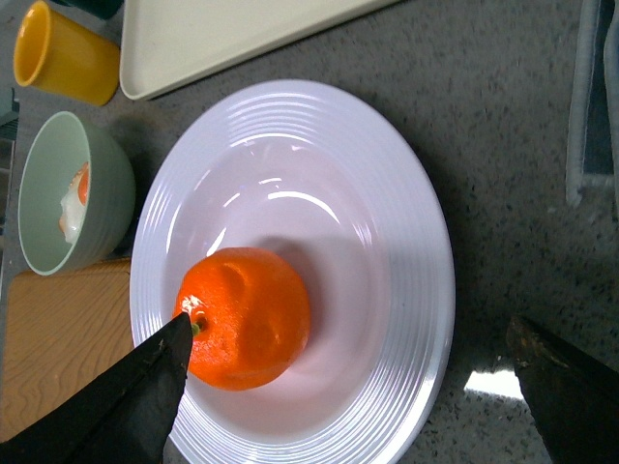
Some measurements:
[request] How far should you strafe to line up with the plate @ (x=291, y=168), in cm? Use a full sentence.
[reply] The TCP must translate sideways to align with the plate @ (x=291, y=168), by 1.9 centimeters left.
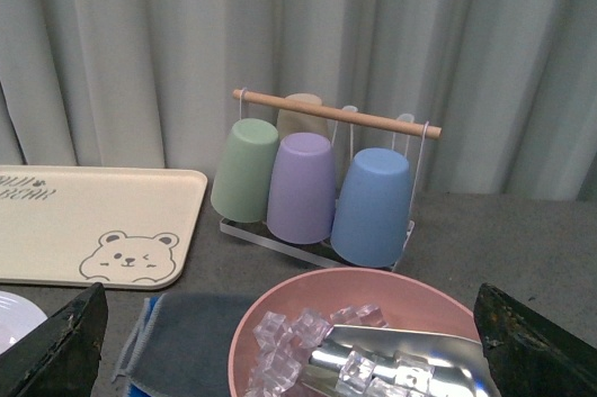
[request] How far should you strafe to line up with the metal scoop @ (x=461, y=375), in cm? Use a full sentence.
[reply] The TCP must translate sideways to align with the metal scoop @ (x=461, y=375), by 13.7 centimeters right.
